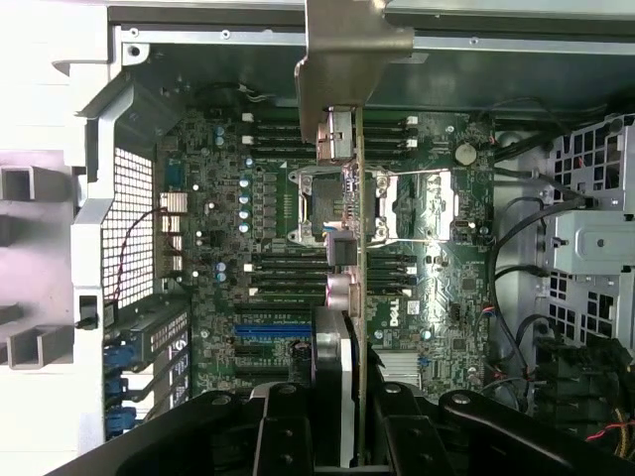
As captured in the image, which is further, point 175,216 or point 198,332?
point 198,332

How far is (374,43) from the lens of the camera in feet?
0.30

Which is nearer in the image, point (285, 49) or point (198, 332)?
point (285, 49)

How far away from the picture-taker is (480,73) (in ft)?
0.86

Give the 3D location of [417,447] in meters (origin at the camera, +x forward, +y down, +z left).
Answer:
(0.078, 0.041, -0.020)

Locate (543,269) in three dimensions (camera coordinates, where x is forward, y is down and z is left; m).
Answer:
(0.381, 0.026, -0.223)

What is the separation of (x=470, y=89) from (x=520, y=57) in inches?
3.00

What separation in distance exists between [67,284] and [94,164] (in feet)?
0.68

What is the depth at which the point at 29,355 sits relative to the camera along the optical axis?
350 mm

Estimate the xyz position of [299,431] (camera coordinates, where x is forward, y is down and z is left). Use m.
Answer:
(0.084, 0.041, 0.004)

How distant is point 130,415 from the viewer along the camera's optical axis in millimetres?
253

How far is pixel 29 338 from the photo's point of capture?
13.95 inches

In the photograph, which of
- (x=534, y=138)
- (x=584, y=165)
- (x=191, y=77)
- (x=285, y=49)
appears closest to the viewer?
(x=285, y=49)

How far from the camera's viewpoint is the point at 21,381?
15.14 inches

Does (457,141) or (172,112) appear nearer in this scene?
(172,112)

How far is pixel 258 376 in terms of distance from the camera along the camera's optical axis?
1.213ft

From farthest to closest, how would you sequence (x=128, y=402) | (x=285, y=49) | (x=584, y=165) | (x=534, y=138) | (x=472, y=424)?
(x=534, y=138), (x=584, y=165), (x=128, y=402), (x=285, y=49), (x=472, y=424)

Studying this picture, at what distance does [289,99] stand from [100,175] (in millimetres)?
180

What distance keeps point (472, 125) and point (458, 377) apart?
0.788 ft

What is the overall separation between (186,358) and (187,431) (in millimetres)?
290

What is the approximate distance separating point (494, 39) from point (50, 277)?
1.379 ft

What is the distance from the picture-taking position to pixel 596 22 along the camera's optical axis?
0.22 meters

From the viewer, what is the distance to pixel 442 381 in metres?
0.37
